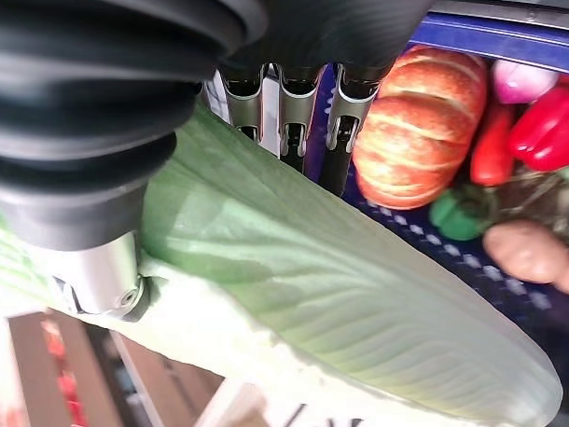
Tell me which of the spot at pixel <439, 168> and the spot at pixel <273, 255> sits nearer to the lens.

spot at pixel <273, 255>

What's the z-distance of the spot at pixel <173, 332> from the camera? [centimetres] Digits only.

10.3

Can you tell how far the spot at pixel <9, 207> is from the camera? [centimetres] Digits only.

5.0

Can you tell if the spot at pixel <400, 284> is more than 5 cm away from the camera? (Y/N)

Y

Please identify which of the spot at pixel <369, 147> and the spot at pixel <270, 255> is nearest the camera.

spot at pixel <270, 255>

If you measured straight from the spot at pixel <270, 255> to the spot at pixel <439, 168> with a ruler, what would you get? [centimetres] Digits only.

34.6

